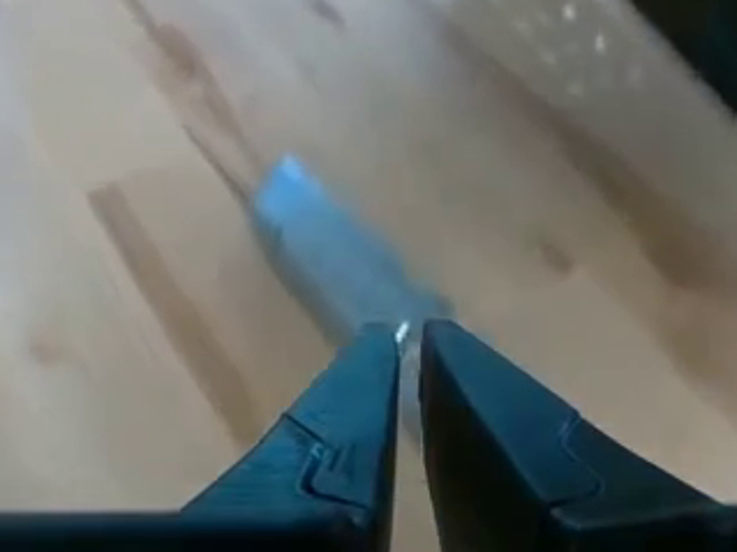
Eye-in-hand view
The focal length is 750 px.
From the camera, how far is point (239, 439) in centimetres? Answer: 21.7
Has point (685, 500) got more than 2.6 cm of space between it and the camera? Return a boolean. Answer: true
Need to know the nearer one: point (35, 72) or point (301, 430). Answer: point (301, 430)
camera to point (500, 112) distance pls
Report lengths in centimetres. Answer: 30.2
